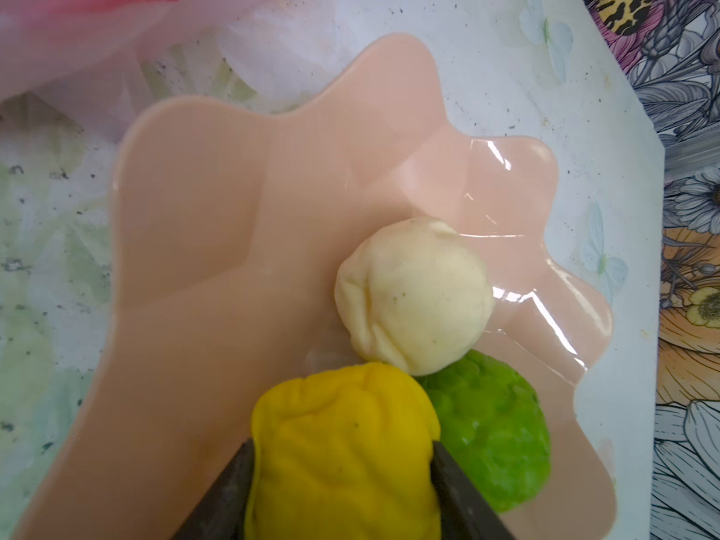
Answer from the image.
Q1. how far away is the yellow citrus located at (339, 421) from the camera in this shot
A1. Approx. 0.079 m.

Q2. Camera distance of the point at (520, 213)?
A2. Approx. 0.170 m.

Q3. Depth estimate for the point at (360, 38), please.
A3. Approx. 0.200 m.

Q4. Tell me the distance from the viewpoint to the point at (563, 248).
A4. Approx. 0.313 m.

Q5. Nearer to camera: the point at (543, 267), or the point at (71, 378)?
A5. The point at (71, 378).

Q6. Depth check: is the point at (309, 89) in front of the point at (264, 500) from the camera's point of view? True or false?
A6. False.

